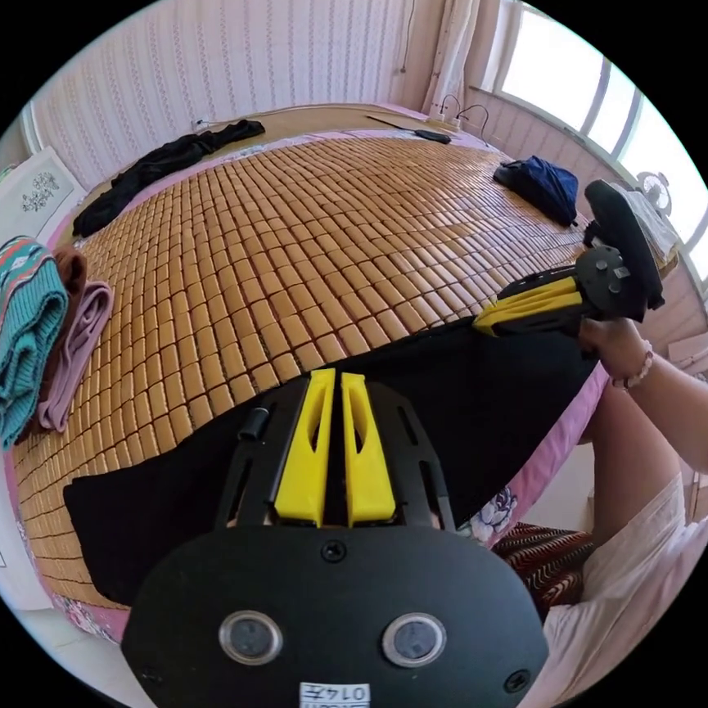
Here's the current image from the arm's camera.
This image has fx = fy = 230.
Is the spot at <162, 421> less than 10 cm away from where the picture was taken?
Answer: no
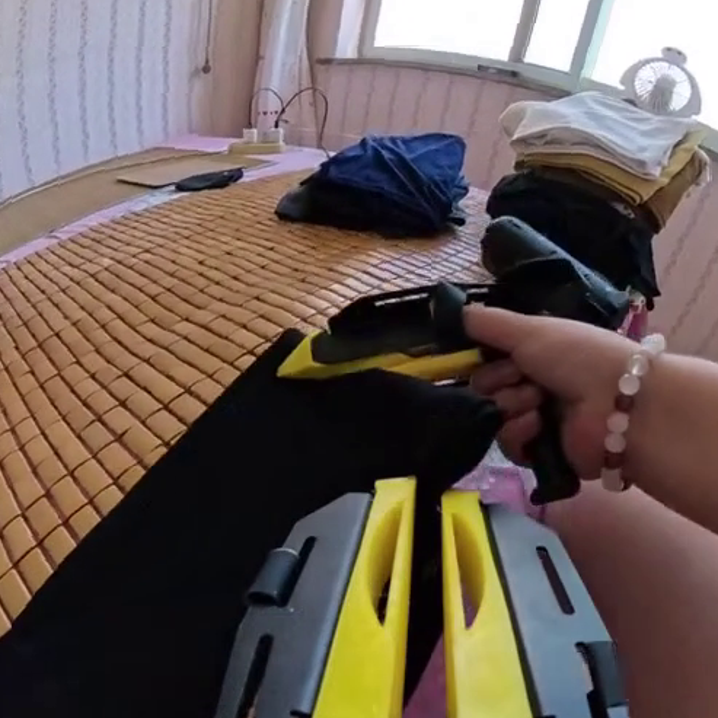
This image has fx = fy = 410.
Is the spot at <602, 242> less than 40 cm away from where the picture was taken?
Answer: no
